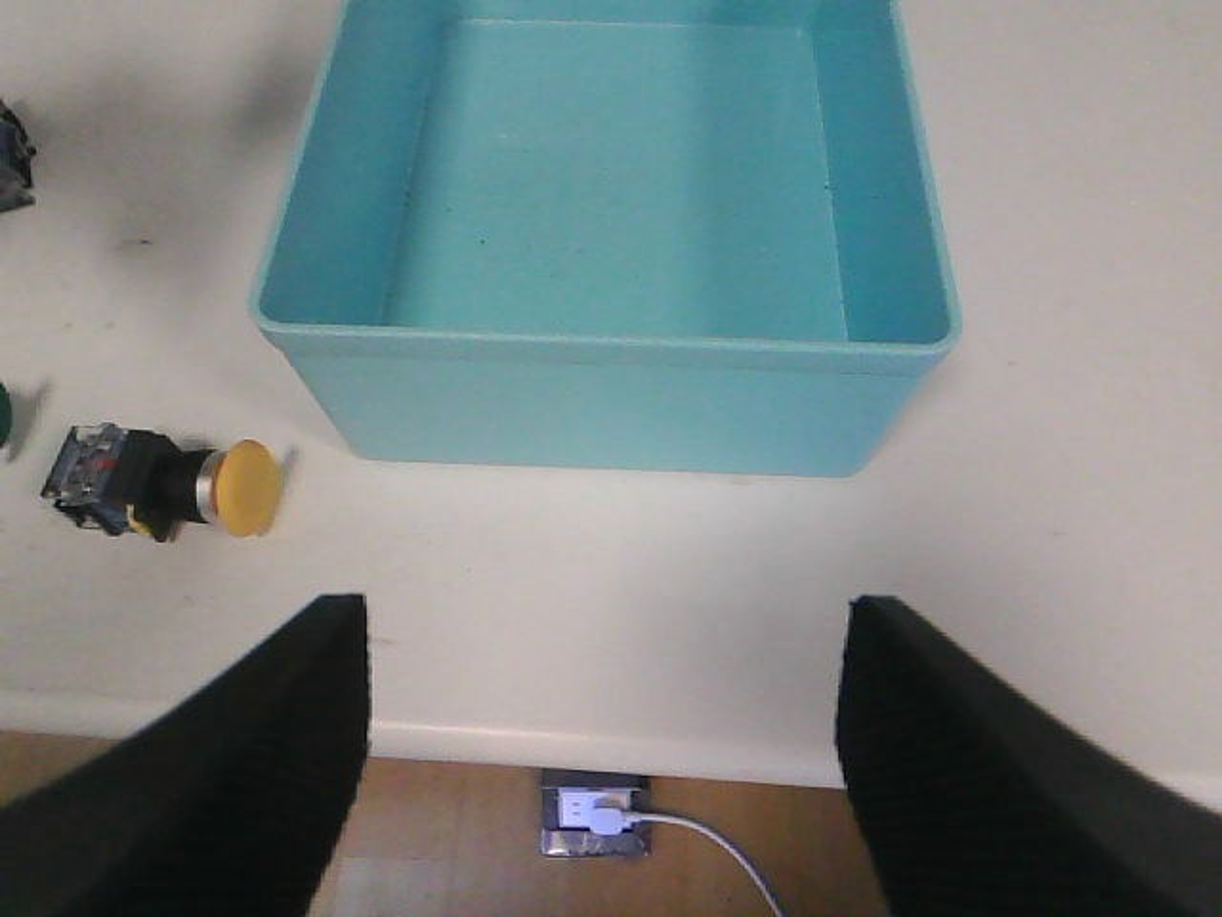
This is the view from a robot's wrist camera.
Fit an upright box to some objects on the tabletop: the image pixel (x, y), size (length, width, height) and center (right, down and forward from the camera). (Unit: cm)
- black plastic part: [174, 488], [2.5, 1.9, 3.1], [-16.6, 1.4, 37.5] cm
- yellow push button switch: [247, 488], [3.4, 1.5, 3.4], [-14.3, 1.4, 37.3] cm
- black plastic part: [147, 457], [3.5, 2.2, 3.0], [-18.0, 1.3, 37.6] cm

